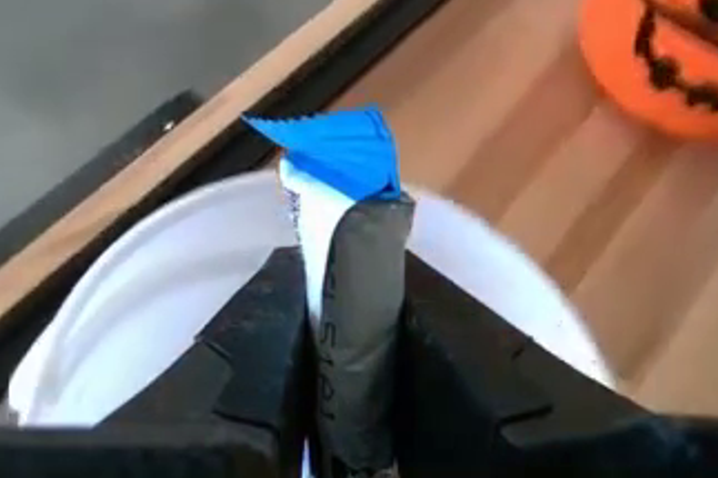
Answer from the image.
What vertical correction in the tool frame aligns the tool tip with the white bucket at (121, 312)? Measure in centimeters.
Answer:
Shift 5.5 centimeters down.
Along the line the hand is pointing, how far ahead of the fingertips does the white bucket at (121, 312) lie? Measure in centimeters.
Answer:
8.1 centimeters.
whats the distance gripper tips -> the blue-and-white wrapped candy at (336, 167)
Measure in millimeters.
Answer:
I estimate 30 millimeters.
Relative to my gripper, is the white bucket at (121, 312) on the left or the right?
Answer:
Left, I think.
